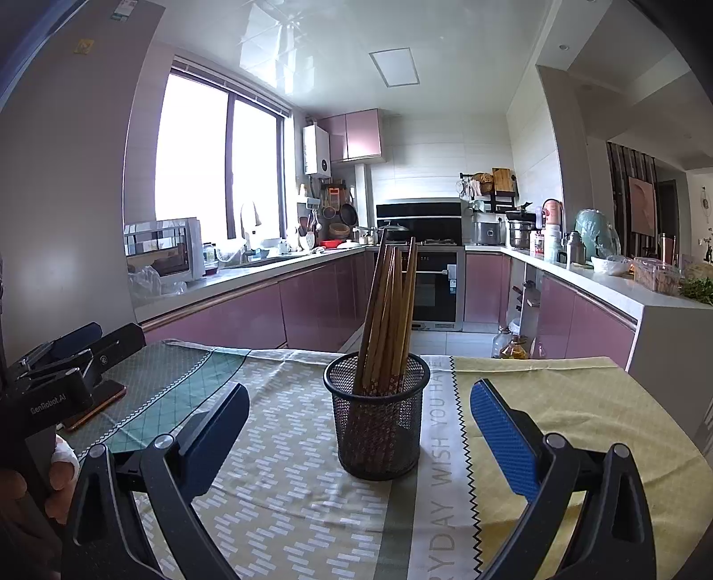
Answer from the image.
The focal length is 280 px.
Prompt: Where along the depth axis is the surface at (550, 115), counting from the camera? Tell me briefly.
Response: The depth is 1.1 metres.

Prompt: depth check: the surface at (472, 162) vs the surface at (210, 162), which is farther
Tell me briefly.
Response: It's the surface at (472, 162).

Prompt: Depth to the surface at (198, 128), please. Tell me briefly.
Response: 1.3 metres, roughly.

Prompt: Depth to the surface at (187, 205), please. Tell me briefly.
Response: The depth is 1.4 metres.

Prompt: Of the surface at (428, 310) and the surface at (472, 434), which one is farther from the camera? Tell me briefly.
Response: My answer is the surface at (428, 310).

